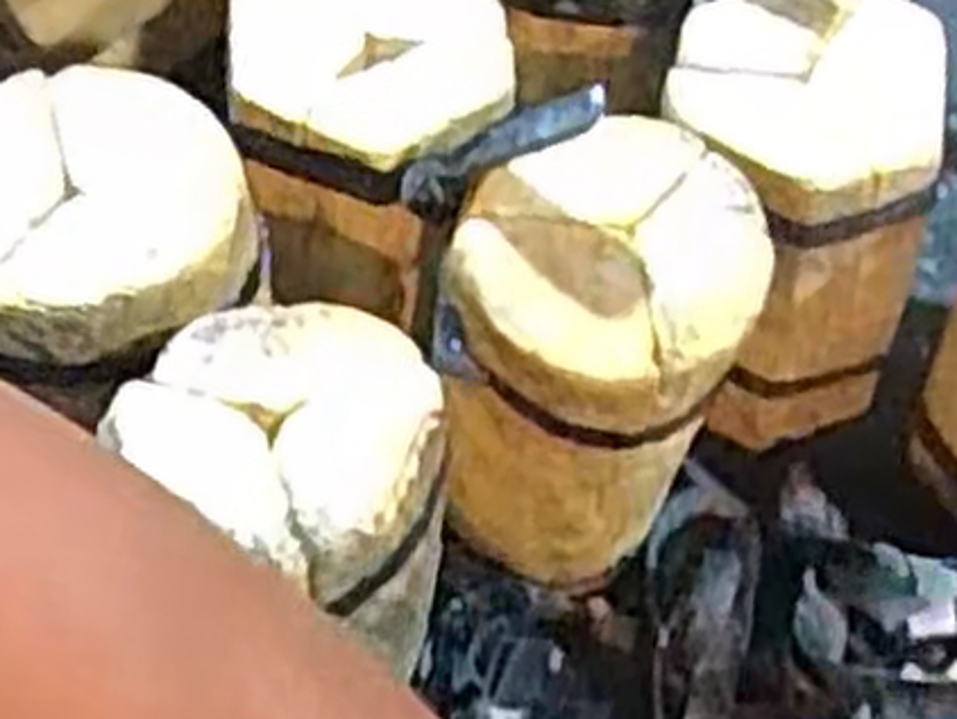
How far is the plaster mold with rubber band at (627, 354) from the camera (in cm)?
52.6
